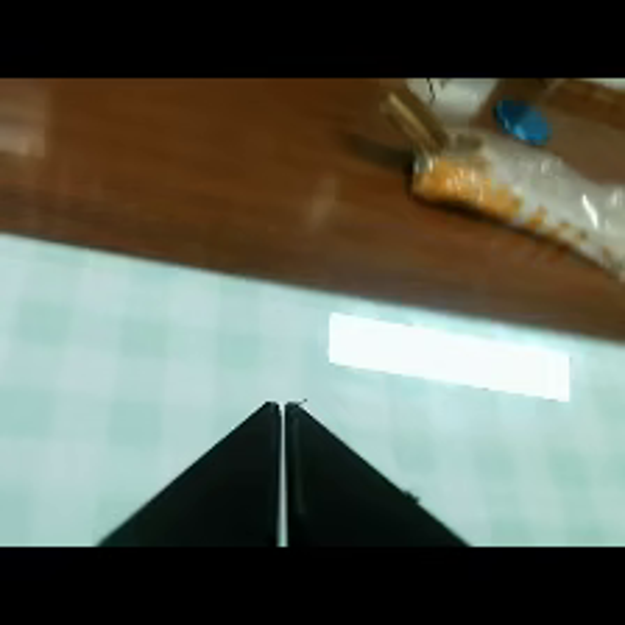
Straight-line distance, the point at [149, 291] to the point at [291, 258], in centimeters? 14.4 centimeters
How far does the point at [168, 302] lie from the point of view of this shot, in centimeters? 55.5 centimeters
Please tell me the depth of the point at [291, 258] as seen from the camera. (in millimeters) 630 millimeters
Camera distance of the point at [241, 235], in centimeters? 62.4 centimeters
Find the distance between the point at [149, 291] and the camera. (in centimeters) 55.4 centimeters
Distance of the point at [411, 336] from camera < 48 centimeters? no
